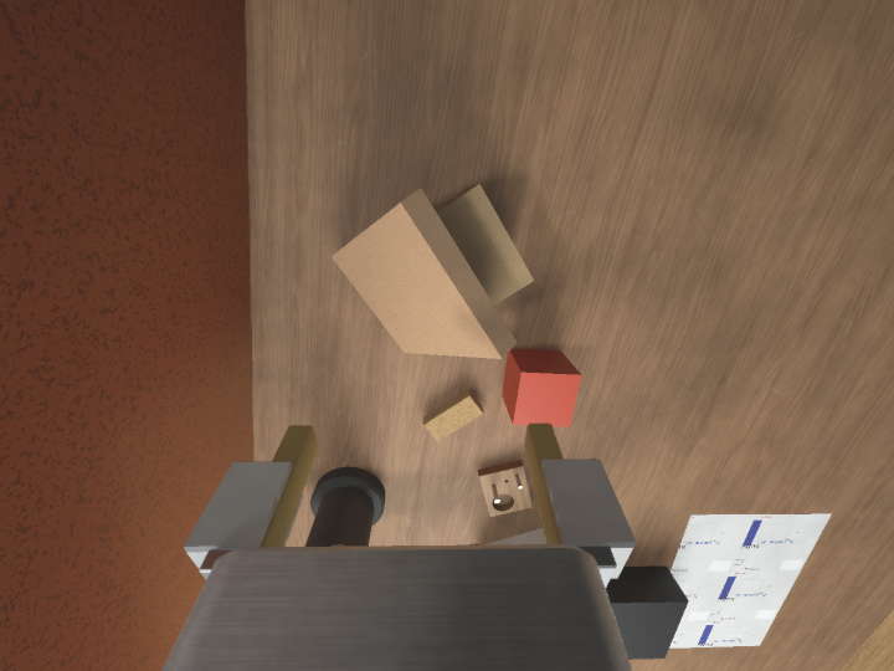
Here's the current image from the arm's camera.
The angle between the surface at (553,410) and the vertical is 90 deg.
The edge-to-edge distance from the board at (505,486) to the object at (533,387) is 9.1 centimetres.
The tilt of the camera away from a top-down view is 21 deg.
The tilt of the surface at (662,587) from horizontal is 90 deg.
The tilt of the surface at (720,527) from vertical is 90 deg.
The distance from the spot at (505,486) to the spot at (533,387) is 17.5 centimetres.
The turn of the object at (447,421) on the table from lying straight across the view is 35 deg.
